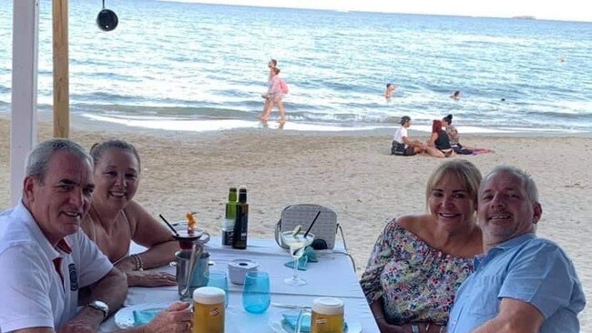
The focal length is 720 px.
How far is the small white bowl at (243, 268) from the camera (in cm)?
217.8
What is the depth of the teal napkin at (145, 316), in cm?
185.3
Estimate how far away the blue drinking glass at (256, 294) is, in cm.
191.8
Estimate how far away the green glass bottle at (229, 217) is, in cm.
261.3
